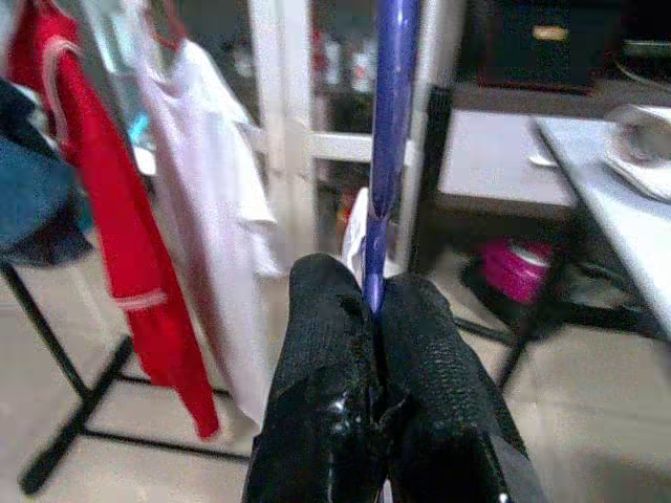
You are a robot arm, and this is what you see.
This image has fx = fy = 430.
Looking at the point at (209, 64) and the point at (548, 402), the camera sits closer to the point at (209, 64).
The distance from the point at (308, 122) to the point at (202, 443) is 780 mm.
The point at (92, 476) appears at a camera distance of 885 mm.
Seen from the camera, of the point at (308, 122) and the point at (89, 173) the further one is the point at (308, 122).
The point at (583, 48) is at a depth of 902 mm.
In this image, the depth of the point at (202, 443) is roughly 929 mm.
The distance separating the point at (92, 476) and the point at (209, 64) is roughly 890 mm.
